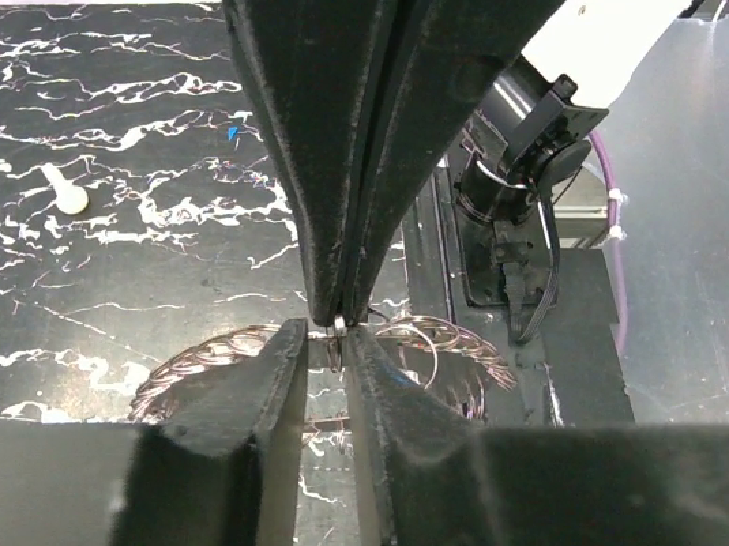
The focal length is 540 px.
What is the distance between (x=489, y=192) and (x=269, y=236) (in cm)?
17.6

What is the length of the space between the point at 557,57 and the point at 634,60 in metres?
0.04

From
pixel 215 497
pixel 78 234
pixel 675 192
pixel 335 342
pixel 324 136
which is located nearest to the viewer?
pixel 215 497

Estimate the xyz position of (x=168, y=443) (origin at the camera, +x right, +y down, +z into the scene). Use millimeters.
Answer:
(-14, 12, 37)

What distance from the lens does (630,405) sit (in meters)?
0.39

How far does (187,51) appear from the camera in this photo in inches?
20.08

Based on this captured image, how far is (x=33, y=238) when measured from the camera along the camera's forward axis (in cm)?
41.1

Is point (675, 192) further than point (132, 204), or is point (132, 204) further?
point (675, 192)

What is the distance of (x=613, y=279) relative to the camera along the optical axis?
1.430 ft

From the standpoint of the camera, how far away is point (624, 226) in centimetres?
45.9

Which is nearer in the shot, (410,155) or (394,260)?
(410,155)

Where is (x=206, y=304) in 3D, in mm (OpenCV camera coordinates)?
(-120, 24, 399)

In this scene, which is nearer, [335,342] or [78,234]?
[335,342]

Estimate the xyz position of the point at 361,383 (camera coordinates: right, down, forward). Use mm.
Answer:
(-1, 20, 97)

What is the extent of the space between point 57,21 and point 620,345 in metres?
0.60

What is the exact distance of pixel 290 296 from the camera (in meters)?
0.41

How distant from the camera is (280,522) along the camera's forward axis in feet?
0.26

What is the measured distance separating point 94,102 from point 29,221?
0.13 metres

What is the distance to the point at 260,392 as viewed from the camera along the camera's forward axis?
3.56 inches

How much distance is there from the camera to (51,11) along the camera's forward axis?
52.3 cm

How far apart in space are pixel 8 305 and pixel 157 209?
5.25 inches

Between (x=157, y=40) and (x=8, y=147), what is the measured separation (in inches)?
6.90

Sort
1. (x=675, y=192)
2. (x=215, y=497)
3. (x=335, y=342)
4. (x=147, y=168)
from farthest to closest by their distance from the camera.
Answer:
(x=675, y=192), (x=147, y=168), (x=335, y=342), (x=215, y=497)
